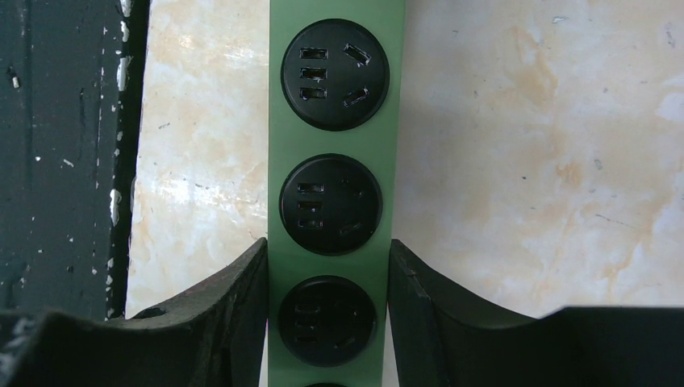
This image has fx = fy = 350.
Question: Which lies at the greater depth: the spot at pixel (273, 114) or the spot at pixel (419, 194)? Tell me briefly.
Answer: The more distant is the spot at pixel (419, 194).

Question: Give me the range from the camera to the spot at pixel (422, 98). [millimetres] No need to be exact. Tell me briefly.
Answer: That's 161 millimeters.

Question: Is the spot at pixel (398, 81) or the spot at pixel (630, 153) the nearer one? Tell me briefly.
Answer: The spot at pixel (398, 81), it seems.

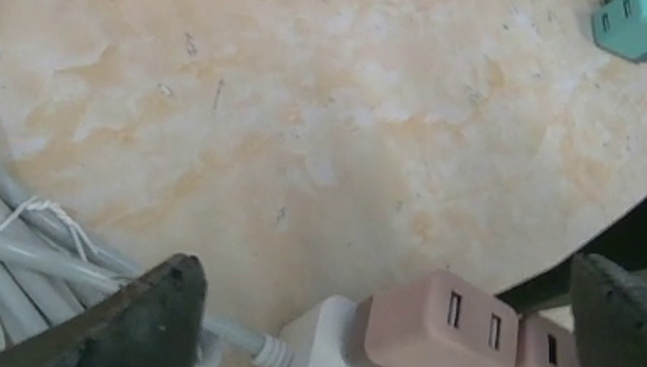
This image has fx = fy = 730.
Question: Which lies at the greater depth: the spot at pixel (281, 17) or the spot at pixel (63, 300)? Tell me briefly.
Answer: The more distant is the spot at pixel (281, 17).

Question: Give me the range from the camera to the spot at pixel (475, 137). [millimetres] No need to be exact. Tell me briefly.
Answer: That's 376 millimeters.

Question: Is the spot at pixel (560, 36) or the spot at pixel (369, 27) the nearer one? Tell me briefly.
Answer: The spot at pixel (369, 27), it seems.

